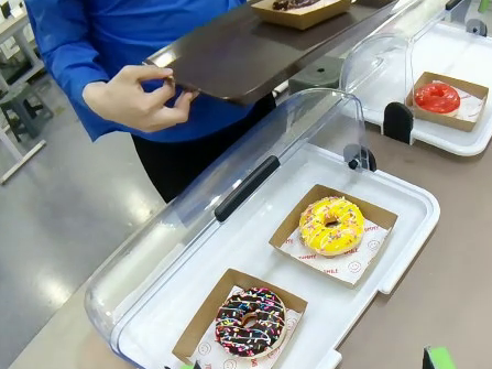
- Given a 20 centimetres finger opening, is the yellow donut at pixel [332, 221] narrow enough?
- Yes.
- If the robot picked up the cardboard box at pixel [477, 89], would it need to carry it left or right to reach the yellow donut at pixel [332, 221]?
- Left.
- Compared with the red donut at pixel [435, 97], is the chocolate donut at pixel [259, 304] on the right or the left in the picture?
- Left.
- Starting at the chocolate donut at pixel [259, 304] in the picture, would you move down or up to reach the yellow donut at pixel [332, 221]?
- Up.
- If the chocolate donut at pixel [259, 304] were slid to the cardboard box at pixel [477, 89], which way would it move in the image, down or up?
- Up.
- With respect to the image's vertical axis, is the chocolate donut at pixel [259, 304] displaced down or up from the red donut at pixel [435, 97]?
- Down.
